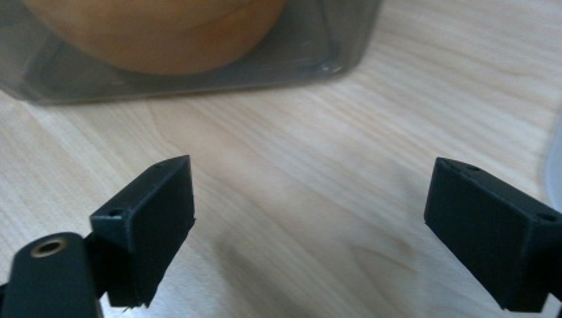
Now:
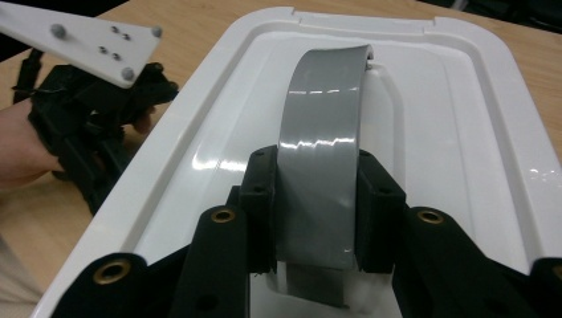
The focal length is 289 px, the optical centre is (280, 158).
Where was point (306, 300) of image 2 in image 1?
out of view
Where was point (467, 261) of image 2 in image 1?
on the gripper
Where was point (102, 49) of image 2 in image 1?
out of view
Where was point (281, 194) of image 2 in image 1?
moved
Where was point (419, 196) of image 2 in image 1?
out of view
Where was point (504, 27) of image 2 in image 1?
out of view
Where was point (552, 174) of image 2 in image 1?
out of view
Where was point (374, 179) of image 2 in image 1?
on the gripper
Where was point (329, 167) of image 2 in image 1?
out of view
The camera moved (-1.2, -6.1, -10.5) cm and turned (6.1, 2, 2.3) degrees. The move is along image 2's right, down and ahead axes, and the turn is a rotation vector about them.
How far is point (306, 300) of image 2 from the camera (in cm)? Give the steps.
Same point in image 1: out of view, so can't triangulate
Estimated depth ≈ 9.1 cm
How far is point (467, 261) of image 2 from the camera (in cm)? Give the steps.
Same point in image 1: it moves with the camera, so can't triangulate
Estimated depth ≈ 5.5 cm
